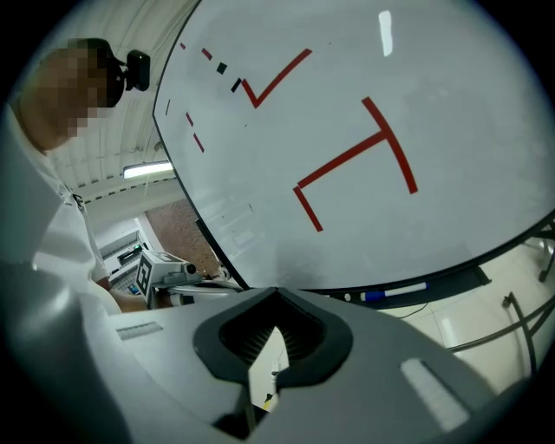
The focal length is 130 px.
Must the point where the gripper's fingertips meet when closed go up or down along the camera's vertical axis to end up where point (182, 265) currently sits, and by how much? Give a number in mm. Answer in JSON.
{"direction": "down", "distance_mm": 24}

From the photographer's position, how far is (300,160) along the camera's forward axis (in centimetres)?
17.3

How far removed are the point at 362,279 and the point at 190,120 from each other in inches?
20.66

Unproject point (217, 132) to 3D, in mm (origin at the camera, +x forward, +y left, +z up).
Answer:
(225, 124, 183)

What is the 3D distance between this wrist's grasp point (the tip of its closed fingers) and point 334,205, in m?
0.134

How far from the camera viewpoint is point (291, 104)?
0.462 feet

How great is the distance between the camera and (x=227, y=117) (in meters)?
0.198

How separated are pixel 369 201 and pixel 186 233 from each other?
442.9 centimetres

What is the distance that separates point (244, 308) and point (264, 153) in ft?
0.675

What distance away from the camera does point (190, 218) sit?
318.7 cm

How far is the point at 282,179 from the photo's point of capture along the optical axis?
7.89 inches

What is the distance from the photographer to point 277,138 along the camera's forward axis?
0.570ft

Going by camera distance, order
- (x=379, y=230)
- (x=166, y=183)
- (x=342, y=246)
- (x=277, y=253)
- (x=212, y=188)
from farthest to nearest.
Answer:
1. (x=166, y=183)
2. (x=212, y=188)
3. (x=277, y=253)
4. (x=342, y=246)
5. (x=379, y=230)

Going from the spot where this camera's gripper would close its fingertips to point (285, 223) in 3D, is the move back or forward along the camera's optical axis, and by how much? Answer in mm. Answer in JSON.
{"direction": "forward", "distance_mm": 128}

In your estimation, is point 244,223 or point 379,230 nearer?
point 379,230

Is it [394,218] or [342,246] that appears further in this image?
[342,246]

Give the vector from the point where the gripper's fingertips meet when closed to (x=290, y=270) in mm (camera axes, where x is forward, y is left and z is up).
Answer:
(179, -35, -59)

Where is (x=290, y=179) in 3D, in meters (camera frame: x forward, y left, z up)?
(0.193, -0.020, 0.064)

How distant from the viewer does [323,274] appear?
23.9cm

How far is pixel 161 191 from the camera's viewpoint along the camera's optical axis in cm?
220.4

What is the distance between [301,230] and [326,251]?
0.190ft

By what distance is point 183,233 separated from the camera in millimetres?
3580

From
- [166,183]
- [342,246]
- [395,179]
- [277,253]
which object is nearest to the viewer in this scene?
[395,179]

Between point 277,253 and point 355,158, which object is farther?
point 277,253

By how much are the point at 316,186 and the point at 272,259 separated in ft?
0.655

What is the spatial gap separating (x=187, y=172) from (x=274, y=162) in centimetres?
32.0

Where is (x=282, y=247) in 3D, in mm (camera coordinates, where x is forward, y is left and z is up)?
(267, -9, -55)
